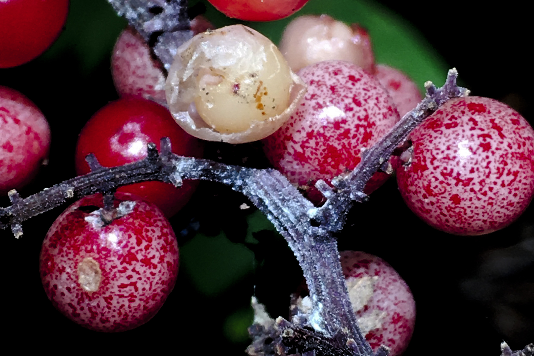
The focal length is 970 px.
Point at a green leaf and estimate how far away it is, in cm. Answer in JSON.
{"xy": [380, 29], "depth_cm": 5.4}
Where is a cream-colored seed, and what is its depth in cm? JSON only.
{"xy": [230, 84], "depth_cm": 3.8}
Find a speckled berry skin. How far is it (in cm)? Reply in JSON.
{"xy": [472, 166], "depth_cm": 4.0}
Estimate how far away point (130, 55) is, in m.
0.046
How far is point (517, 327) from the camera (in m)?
0.056
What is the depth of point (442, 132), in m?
0.041
